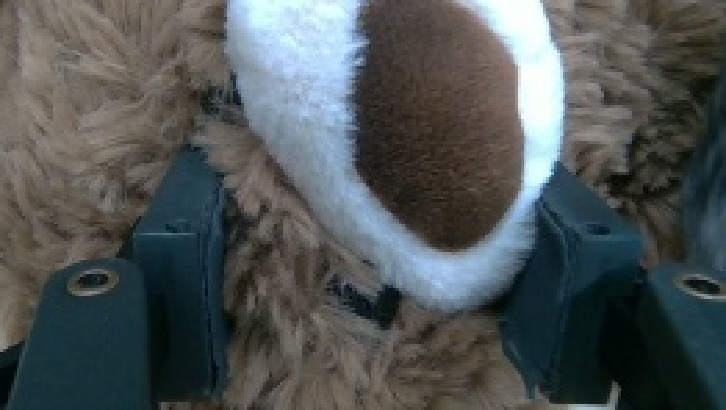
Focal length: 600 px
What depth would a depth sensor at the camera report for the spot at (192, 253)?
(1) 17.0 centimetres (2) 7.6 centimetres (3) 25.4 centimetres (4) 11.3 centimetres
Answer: (2)
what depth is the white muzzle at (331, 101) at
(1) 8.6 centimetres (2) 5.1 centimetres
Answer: (1)
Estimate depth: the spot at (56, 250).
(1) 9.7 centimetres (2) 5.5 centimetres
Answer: (1)
